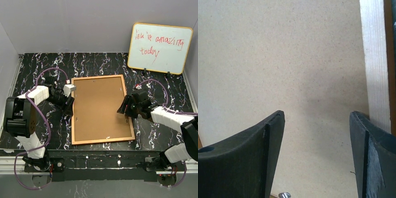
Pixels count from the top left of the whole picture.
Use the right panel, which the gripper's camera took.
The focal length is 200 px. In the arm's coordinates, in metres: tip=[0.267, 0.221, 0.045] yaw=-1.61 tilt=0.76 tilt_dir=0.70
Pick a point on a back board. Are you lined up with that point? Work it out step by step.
Back board: pixel (270, 49)
Where the gripper would land if lowered straight down: (331, 104)
Offset right in the image ≈ -0.067 m
Offset up in the image ≈ 0.042 m
Image right, in the arm's axes = (cos(yaw), sin(yaw)) = (cos(-1.61), sin(-1.61)) = (-0.039, -0.999)
Image up, in the arm's axes = (-sin(yaw), cos(yaw)) = (0.999, -0.039)
Move = offset right × image right + offset up × image up = -0.067 × (-0.039, -0.999) + 0.042 × (0.999, -0.039) = (0.045, 0.065) m
Target = tip + move = (0.267, 0.221) + (0.045, 0.065) = (0.312, 0.286) m
Distance to move = √(0.045² + 0.065²) = 0.079 m
Lined up (within 0.02 m)? 0.079 ≥ 0.02, so no
